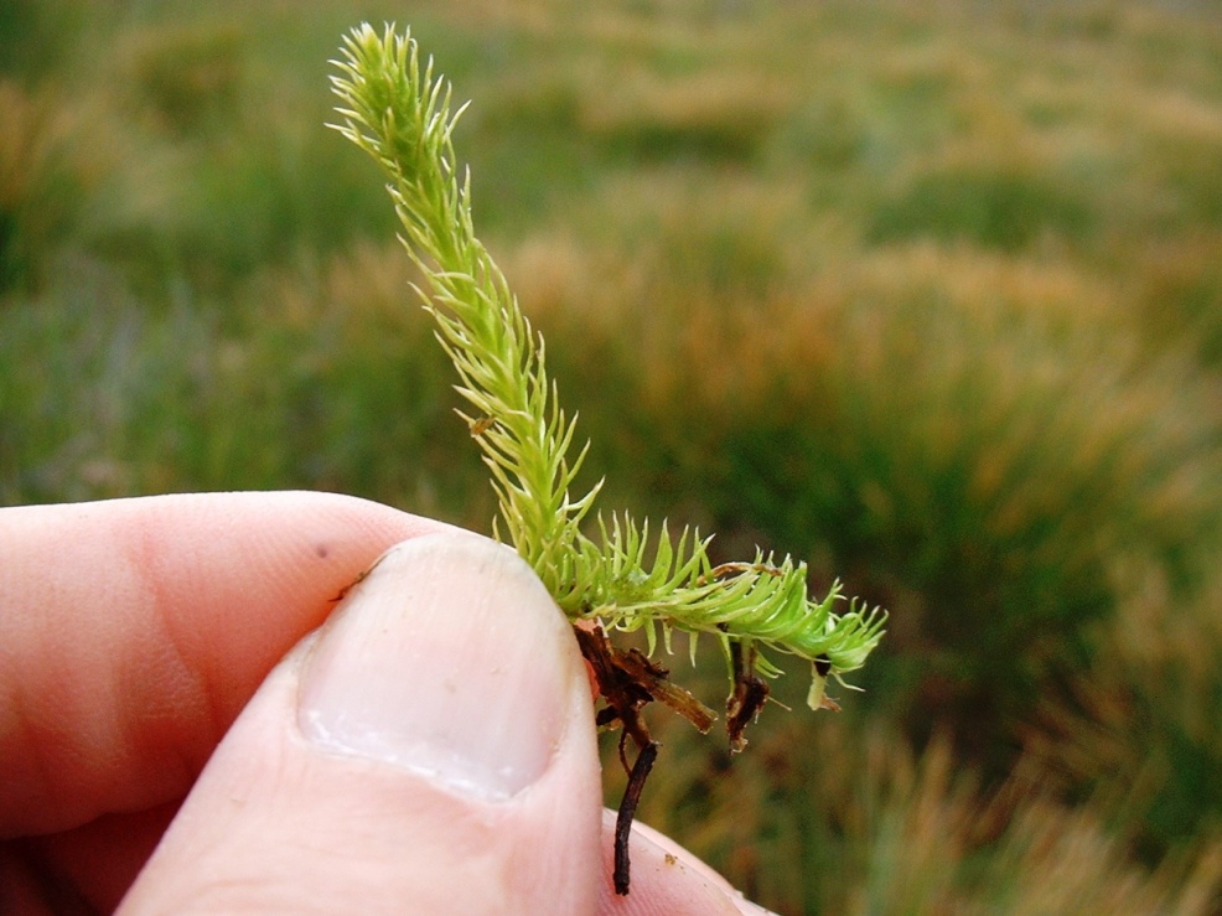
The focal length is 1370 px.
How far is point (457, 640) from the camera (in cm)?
7.9
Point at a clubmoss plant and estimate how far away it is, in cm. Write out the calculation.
Pixel: (549, 434)
Edges: (338, 62), (741, 744)
Size in the image = √((741 - 338)² + (744 - 62)²) = 792 px
True size ≈ 4.5 cm
Distance = focal length · true size / size in the image = 1370 · 4.5 / 792 = 7.8 cm
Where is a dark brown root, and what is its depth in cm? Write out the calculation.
Pixel: (625, 710)
Edges: (627, 891), (630, 651)
Size in the image = √((630 - 627)² + (891 - 651)²) = 240 px
True size ≈ 1.4 cm
Distance = focal length · true size / size in the image = 1370 · 1.4 / 240 = 8.0 cm
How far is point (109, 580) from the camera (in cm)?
9.7
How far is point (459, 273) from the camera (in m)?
0.073
